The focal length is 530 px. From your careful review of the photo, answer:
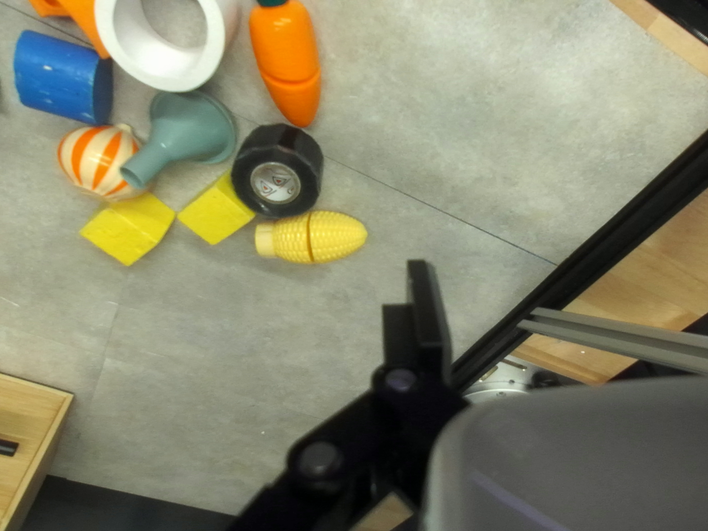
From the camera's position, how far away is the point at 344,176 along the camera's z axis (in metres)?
0.372

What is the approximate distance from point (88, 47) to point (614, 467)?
35.9 centimetres

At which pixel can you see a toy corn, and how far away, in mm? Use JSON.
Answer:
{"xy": [312, 236], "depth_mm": 370}

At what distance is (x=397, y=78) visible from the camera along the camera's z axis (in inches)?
12.62

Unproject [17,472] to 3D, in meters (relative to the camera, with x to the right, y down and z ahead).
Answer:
(-0.328, 0.203, 0.538)

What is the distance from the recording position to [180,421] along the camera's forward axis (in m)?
0.627

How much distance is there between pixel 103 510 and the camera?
0.749 m

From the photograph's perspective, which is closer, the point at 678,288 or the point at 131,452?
the point at 678,288

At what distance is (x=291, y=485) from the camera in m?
0.094

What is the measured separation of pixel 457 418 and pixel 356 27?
10.73 inches

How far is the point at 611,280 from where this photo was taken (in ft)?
1.350

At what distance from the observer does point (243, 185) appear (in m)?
0.346

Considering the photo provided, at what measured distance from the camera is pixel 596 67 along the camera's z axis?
0.304m

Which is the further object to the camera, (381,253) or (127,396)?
(127,396)

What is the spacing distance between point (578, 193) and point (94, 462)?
2.266ft

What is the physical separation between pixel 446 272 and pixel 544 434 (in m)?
0.358

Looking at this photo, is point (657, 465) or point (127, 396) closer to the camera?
point (657, 465)

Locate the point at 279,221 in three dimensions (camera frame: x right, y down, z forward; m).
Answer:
(-0.052, -0.031, 0.376)
